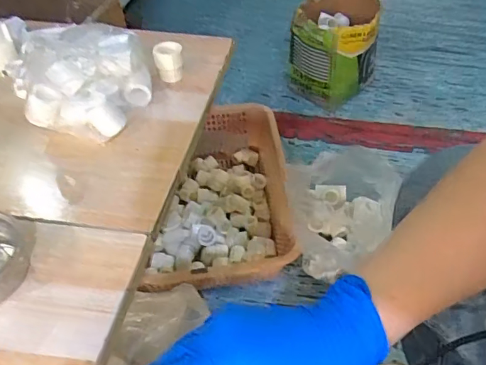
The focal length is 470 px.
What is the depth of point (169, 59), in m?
0.55
